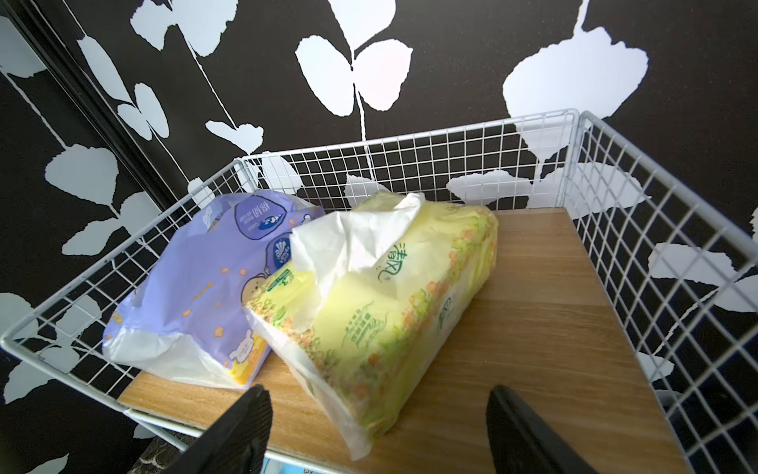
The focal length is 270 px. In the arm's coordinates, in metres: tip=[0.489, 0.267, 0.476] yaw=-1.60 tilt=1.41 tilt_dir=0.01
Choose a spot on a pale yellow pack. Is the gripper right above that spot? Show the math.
Pale yellow pack: at (381, 303)
Where the gripper would land: (384, 412)
Gap right in the picture ≈ 0.005 m
Gap up in the picture ≈ 0.031 m
Picture right, in the arm's axes = (cos(yaw), sin(yaw)) = (cos(-1.60), sin(-1.60)) = (-0.029, -1.000)
Picture up, in the arm's axes = (-sin(yaw), cos(yaw)) = (1.000, -0.029)
Move = gap right × picture right + gap up × picture up = 0.005 × (-0.029, -1.000) + 0.031 × (1.000, -0.029) = (0.031, -0.006) m
Target = tip + move = (0.489, 0.267) + (0.031, -0.006) = (0.520, 0.261) m
Length of the move = √(0.031² + (-0.006)²) = 0.032 m
Lined up (within 0.02 m)? 0.032 ≥ 0.02, so no
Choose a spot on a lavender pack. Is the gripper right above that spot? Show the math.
Lavender pack: at (196, 287)
Where the gripper would land: (384, 412)
Gap right in the picture ≈ -0.091 m
Gap up in the picture ≈ 0.050 m
Picture right, in the arm's axes = (cos(yaw), sin(yaw)) = (cos(-1.60), sin(-1.60)) = (-0.029, -1.000)
Picture up, in the arm's axes = (-sin(yaw), cos(yaw)) = (1.000, -0.029)
Move = gap right × picture right + gap up × picture up = -0.091 × (-0.029, -1.000) + 0.050 × (1.000, -0.029) = (0.053, 0.090) m
Target = tip + move = (0.489, 0.267) + (0.053, 0.090) = (0.542, 0.357) m
Length of the move = √(0.053² + 0.090²) = 0.104 m
Lined up (within 0.02 m)? 0.104 ≥ 0.02, so no
